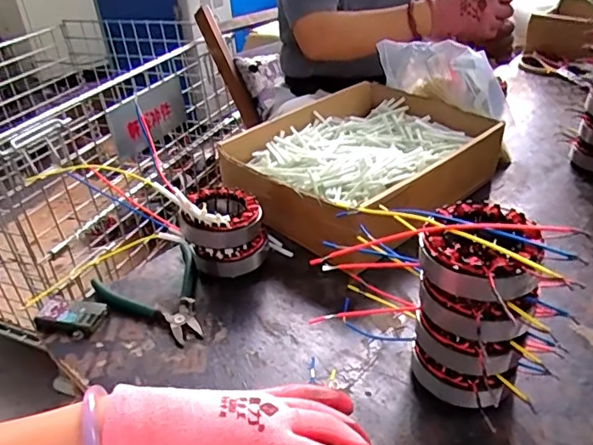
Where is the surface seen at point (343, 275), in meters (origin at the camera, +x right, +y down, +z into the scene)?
(0.052, 0.059, 0.571)

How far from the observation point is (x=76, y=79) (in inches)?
75.44

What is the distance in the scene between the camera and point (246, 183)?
0.65m

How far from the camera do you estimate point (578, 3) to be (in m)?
1.20

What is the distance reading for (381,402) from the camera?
442 millimetres

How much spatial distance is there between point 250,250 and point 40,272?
655 mm

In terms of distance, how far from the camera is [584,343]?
48.7 cm

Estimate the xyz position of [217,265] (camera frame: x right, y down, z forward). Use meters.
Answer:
(-0.086, 0.047, 0.566)

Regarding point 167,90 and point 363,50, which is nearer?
point 363,50

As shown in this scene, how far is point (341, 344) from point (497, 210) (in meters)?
0.20

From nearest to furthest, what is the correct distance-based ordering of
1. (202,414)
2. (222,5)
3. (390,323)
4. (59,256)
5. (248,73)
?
(202,414), (390,323), (59,256), (248,73), (222,5)

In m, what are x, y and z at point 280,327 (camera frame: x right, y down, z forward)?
(-0.016, 0.106, 0.519)

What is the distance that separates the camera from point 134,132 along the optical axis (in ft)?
3.70

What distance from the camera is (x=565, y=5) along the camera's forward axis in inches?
48.20

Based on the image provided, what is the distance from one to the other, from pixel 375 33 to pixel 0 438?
775 mm

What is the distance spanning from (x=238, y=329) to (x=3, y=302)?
34.73 inches

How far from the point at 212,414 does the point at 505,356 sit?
0.23m

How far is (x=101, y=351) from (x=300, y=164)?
1.006ft

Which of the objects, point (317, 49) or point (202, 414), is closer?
point (202, 414)

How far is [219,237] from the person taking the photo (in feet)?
1.75

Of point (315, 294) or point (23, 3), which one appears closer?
point (315, 294)

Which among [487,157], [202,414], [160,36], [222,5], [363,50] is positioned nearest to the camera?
[202,414]

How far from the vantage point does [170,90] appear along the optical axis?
4.548ft
